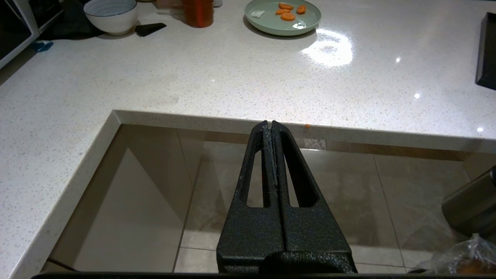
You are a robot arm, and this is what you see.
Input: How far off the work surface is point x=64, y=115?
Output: 0 millimetres.
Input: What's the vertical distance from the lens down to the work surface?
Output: 321 millimetres.
